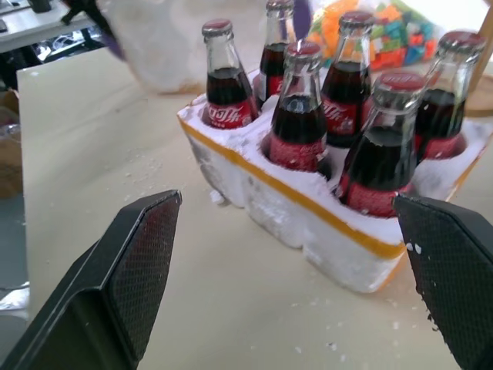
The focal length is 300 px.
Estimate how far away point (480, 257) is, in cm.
6.5
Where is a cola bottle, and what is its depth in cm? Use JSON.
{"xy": [232, 108], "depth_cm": 29.3}
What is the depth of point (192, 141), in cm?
32.3
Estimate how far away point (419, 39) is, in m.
0.535
